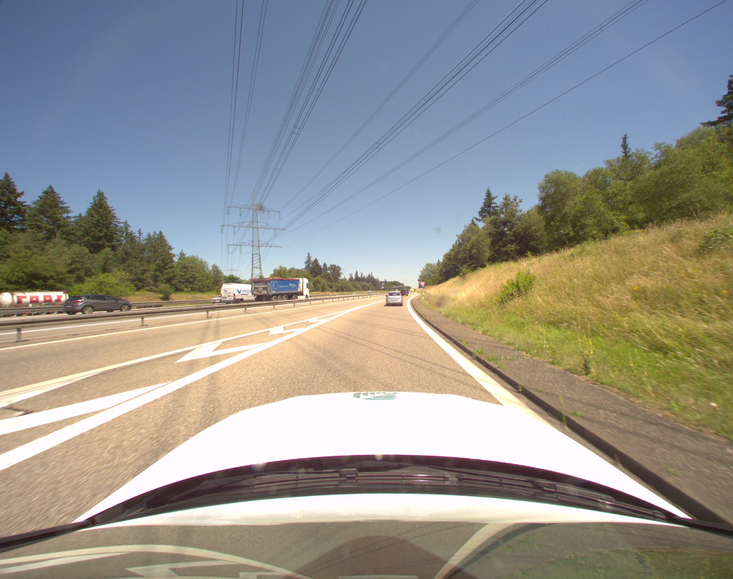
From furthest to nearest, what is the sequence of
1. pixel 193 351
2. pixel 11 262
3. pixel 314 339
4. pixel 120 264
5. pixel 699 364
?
pixel 120 264 > pixel 11 262 > pixel 314 339 > pixel 193 351 > pixel 699 364

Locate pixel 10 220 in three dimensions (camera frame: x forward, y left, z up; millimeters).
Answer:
(72413, 95359, 17432)

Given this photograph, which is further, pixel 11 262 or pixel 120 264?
pixel 120 264

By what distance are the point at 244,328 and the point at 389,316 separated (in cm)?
808

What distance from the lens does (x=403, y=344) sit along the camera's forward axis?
7.70 metres

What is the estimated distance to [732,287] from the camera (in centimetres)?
524

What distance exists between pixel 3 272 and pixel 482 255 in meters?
90.0

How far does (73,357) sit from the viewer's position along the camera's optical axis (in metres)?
6.54

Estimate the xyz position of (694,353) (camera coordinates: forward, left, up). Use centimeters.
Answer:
(406, -477, -96)

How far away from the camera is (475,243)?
62976 millimetres

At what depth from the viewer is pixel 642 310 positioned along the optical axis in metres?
6.45

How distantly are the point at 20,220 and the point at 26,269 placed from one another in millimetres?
41844

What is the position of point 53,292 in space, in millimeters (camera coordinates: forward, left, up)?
(45436, 52701, -712)

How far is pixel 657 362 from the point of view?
13.9 feet

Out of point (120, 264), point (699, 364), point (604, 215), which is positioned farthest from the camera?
point (120, 264)

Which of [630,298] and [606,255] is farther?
[606,255]

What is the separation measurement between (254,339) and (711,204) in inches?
1299

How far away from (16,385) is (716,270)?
13.8 metres

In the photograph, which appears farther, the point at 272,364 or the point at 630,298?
the point at 630,298

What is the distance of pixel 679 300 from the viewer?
5.64 meters

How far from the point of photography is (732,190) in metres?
21.1

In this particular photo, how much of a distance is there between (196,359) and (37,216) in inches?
4549

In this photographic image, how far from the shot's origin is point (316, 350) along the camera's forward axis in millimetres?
6881
